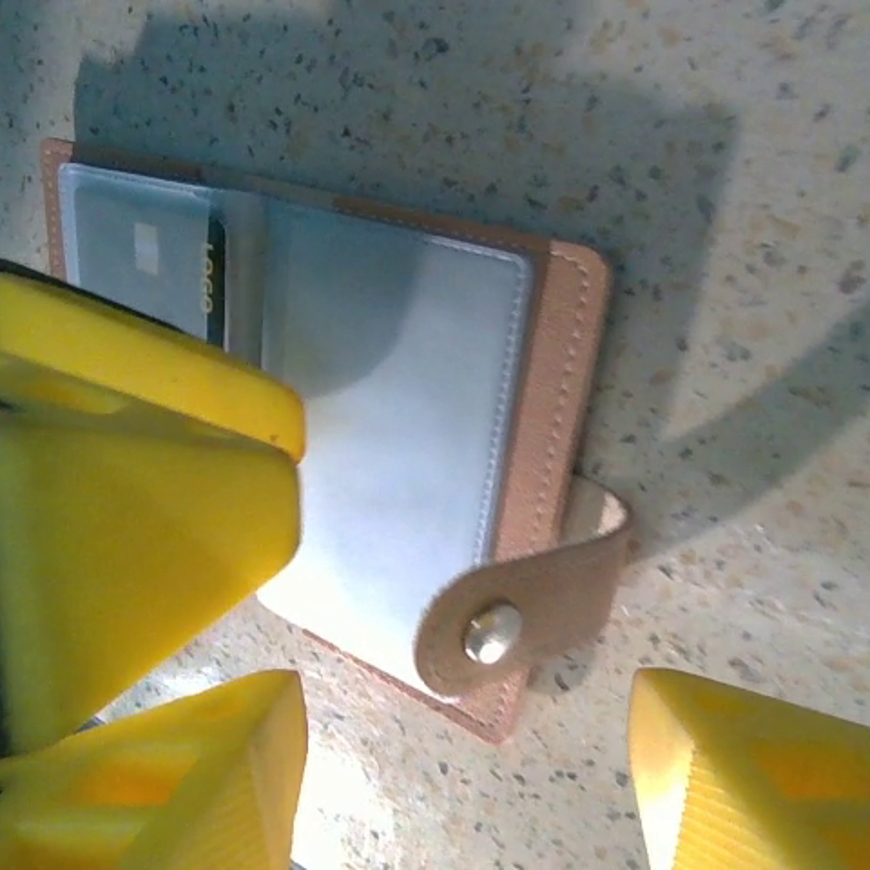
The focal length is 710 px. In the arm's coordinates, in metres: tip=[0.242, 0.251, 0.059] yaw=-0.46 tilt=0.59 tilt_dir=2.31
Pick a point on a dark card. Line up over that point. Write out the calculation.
Dark card: at (211, 283)
Where the gripper would land: (504, 667)
Offset right in the image ≈ -0.085 m
Offset up in the image ≈ 0.053 m
Image right, in the arm's axes = (cos(yaw), sin(yaw)) = (cos(-0.46), sin(-0.46)) = (0.896, -0.444)
Image up, in the arm's axes = (-sin(yaw), cos(yaw)) = (0.444, 0.896)
Move = offset right × image right + offset up × image up = -0.085 × (0.896, -0.444) + 0.053 × (0.444, 0.896) = (-0.053, 0.085) m
Goal = tip + move = (0.242, 0.251) + (-0.053, 0.085) = (0.189, 0.336) m
Distance to move = √((-0.053)² + 0.085²) = 0.100 m
Lined up before the move (within 0.02 m)? 0.100 ≥ 0.02, so no
